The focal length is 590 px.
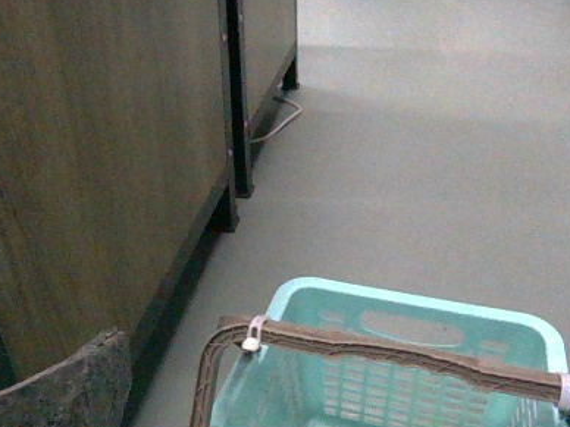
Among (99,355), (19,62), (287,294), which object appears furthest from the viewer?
(287,294)

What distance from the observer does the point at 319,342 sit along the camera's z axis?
0.41m

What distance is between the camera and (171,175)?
2.452ft

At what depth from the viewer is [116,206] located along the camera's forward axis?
0.59 m

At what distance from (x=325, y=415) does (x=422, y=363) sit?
0.32 metres

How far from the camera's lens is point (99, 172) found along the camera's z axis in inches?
21.62

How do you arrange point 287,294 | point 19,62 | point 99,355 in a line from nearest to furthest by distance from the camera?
1. point 99,355
2. point 19,62
3. point 287,294

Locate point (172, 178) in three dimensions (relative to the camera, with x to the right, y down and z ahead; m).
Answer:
(-0.143, -0.045, 0.755)

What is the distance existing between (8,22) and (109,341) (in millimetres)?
378

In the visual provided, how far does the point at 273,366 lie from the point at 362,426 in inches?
8.28

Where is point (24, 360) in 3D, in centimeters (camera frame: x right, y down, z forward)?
(-19.5, 11.0, 44.2)

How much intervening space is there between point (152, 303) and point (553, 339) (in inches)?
17.31

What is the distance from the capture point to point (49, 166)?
46.2 cm

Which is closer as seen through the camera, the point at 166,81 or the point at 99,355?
the point at 99,355

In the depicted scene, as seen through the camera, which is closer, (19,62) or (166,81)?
(19,62)

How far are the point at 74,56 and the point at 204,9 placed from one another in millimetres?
384

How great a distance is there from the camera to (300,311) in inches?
24.34

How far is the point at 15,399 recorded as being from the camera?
0.07m

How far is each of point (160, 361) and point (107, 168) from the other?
0.28 meters

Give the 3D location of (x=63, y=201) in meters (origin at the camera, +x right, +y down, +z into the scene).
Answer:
(-0.181, -0.010, 0.487)

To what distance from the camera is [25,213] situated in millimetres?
433

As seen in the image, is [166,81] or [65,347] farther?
[166,81]

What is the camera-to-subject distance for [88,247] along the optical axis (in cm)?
53.4
